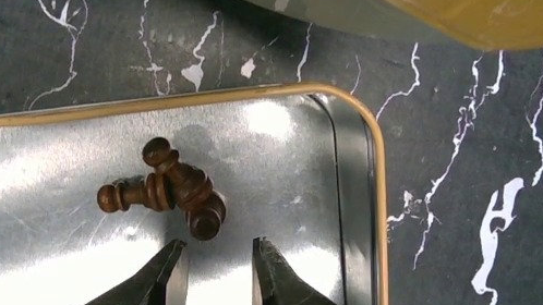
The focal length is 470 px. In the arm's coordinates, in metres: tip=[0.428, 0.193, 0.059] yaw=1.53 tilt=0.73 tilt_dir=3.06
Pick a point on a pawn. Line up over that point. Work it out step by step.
Pawn: pixel (146, 192)
Where the gripper would land: (216, 231)
Error right in the picture ≈ -0.025 m
Error up in the picture ≈ 0.015 m
Picture right, in the arm's axes = (cos(yaw), sin(yaw)) = (cos(1.53), sin(1.53)) = (0.041, 0.999)
Picture up, in the arm's axes = (-sin(yaw), cos(yaw)) = (-0.999, 0.041)
Move = error right × picture right + error up × picture up = -0.025 × (0.041, 0.999) + 0.015 × (-0.999, 0.041) = (-0.016, -0.024) m
New position = tip + move = (0.428, 0.193) + (-0.016, -0.024) = (0.412, 0.169) m
Distance to move = √((-0.016)² + (-0.024)²) = 0.029 m
Lined up before moving (within 0.02 m)? 0.029 ≥ 0.02, so no
